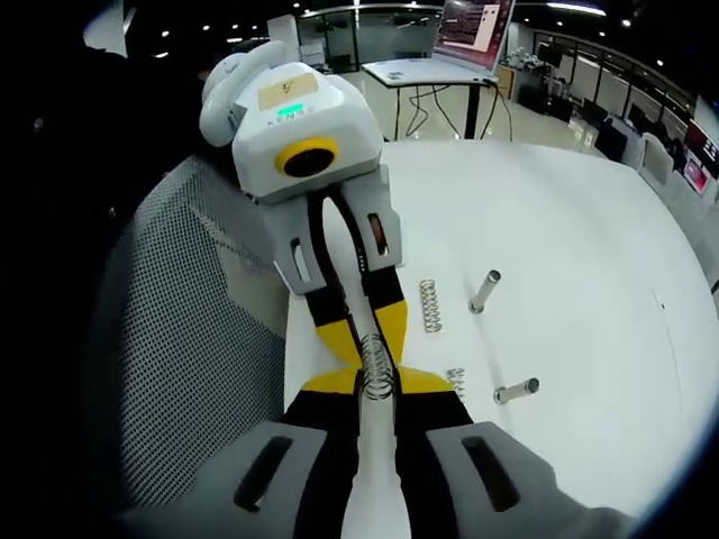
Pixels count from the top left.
> Kindly provide the distance between pixel (321,98) and pixel (490,249). In inches, please.
10.2 in.
> Kindly provide the distance between pixel (404,154) and pixel (369,471). In inches, please.
18.9 in.
> Kindly provide the distance between pixel (402,321) and pixel (205,189). In inches, please.
8.7 in.
> whats closer to the camera pixel (205,189) or pixel (307,99)
Pixel (307,99).
> Camera distance of pixel (404,154) (inches)?
16.6 in.
